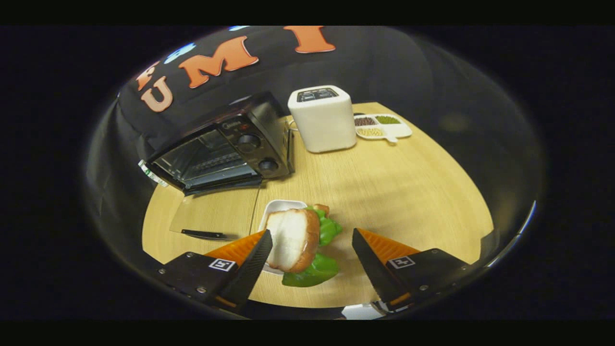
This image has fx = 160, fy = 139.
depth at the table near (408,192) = 10 inches
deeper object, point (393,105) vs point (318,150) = point (393,105)
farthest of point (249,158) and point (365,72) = point (365,72)
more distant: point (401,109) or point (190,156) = point (401,109)
